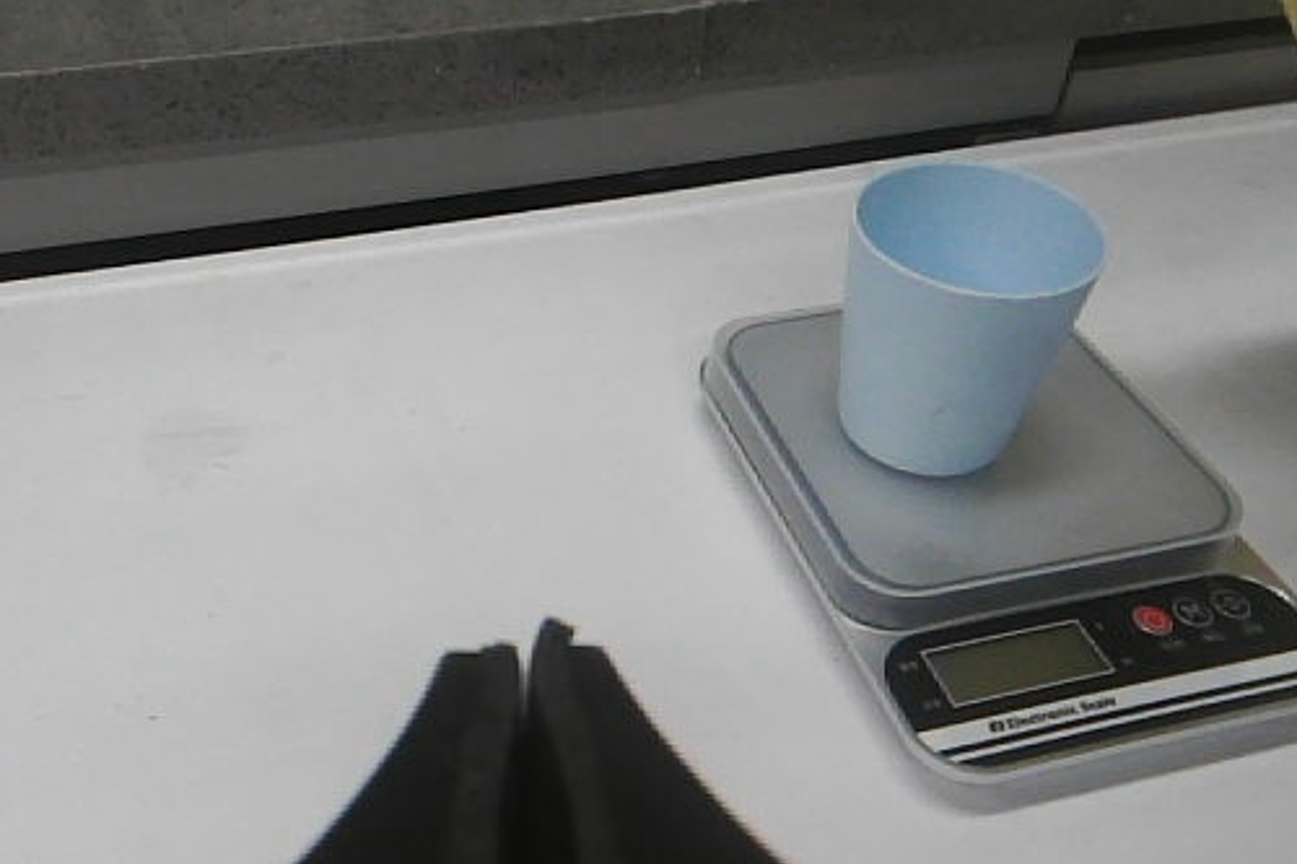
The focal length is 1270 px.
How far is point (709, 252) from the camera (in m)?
0.596
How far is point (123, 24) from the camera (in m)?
0.544
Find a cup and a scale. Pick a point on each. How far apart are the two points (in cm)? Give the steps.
Cup: at (976, 260), depth ≈ 42.6 cm
Scale: at (1057, 613), depth ≈ 40.6 cm
Difference in the image plane ≈ 11.6 cm
Depth difference = 42.6 − 40.6 = 2.0 cm
Distance = √(difference in the image plane² + depth difference²) = √(11.6² + 2.0²) = 11.8 cm
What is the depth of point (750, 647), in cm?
41.8
